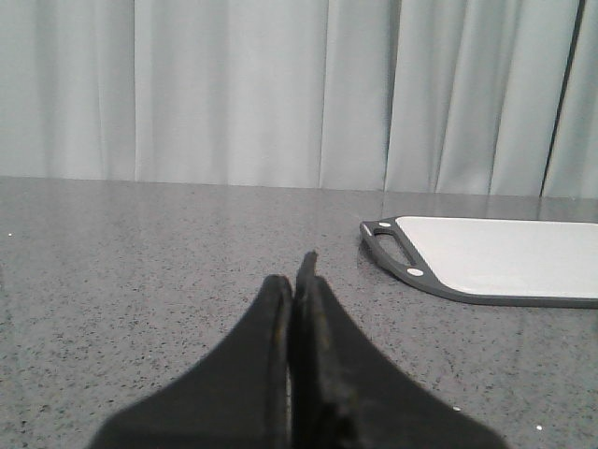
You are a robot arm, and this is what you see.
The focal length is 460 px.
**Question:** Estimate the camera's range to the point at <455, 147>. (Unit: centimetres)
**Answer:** 79.0 cm

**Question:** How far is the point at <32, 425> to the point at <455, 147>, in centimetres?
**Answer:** 71.6 cm

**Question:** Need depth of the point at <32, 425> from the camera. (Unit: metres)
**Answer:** 0.240 m

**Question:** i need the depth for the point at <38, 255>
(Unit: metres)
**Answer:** 0.461 m

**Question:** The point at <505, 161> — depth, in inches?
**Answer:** 31.5 in

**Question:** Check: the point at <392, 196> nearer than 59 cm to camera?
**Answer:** no

